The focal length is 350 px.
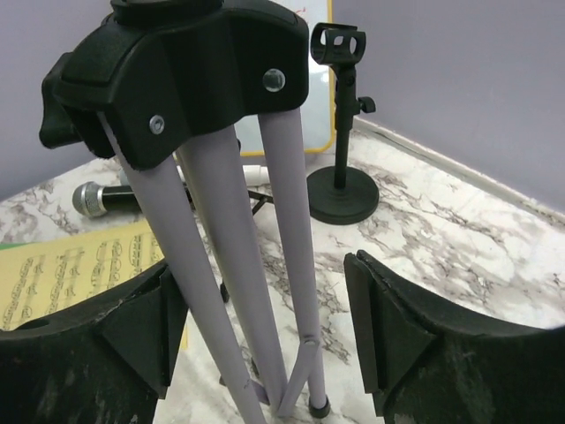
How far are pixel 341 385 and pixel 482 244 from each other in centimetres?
25.2

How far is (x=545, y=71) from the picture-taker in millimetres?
396

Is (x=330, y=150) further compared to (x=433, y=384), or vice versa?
(x=330, y=150)

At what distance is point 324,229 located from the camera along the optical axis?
46.3cm

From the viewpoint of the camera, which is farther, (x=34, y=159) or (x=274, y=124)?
(x=34, y=159)

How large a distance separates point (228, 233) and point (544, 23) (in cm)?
45.0

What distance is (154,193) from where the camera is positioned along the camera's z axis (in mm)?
91

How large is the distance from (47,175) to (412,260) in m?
0.636

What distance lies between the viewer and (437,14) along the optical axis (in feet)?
1.489

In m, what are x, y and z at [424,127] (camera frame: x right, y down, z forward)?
(0.228, -0.143, 0.565)

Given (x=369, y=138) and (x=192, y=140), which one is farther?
(x=369, y=138)

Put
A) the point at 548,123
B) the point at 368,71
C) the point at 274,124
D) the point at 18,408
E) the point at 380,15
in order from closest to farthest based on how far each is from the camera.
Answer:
the point at 18,408 → the point at 274,124 → the point at 548,123 → the point at 380,15 → the point at 368,71

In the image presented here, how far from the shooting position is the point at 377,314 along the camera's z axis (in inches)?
4.12

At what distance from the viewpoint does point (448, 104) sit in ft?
1.675

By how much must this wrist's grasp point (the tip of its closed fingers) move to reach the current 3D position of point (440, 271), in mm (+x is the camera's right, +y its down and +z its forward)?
(188, 47, 255)

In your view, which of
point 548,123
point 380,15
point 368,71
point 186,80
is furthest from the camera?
point 368,71

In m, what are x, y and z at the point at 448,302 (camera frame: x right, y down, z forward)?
(0.042, 0.023, 0.089)

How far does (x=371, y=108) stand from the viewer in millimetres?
404

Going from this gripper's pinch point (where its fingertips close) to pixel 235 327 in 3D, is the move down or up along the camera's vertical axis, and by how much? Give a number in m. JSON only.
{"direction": "down", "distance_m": 0.102}

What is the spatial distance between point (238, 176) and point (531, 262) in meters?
0.430

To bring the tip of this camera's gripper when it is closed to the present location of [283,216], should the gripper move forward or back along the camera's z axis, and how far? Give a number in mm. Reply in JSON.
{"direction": "back", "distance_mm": 20}

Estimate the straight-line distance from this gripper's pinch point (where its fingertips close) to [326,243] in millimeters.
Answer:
304

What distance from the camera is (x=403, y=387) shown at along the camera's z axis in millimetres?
82

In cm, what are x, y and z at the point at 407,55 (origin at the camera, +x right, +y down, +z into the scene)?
(18.5, -24.1, 52.0)

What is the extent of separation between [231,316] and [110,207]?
25.0 cm

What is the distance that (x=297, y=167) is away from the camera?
11.5cm

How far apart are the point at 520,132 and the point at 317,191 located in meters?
0.279
